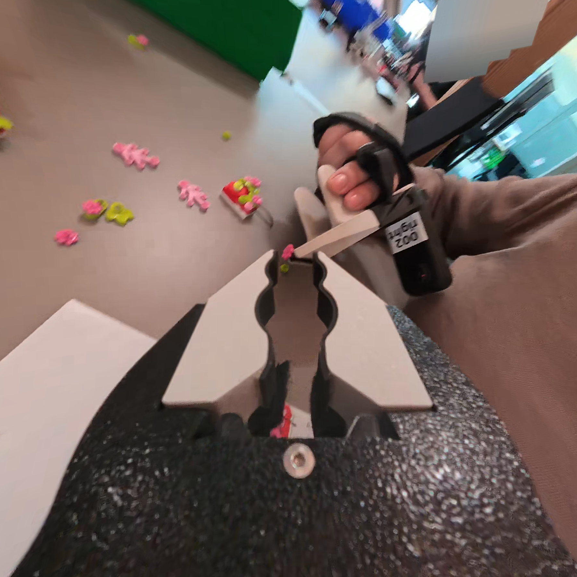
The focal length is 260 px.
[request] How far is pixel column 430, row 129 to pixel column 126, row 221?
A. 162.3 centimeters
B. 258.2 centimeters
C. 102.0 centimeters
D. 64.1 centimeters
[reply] C. 102.0 centimeters
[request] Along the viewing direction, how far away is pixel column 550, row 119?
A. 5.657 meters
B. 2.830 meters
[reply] B. 2.830 meters
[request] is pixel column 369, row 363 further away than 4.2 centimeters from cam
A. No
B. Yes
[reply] B. Yes
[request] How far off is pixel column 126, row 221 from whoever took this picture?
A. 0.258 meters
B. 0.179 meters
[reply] B. 0.179 meters
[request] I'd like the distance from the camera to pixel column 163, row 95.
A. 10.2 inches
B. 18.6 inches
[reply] A. 10.2 inches
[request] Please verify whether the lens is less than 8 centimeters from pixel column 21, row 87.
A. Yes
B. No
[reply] B. No
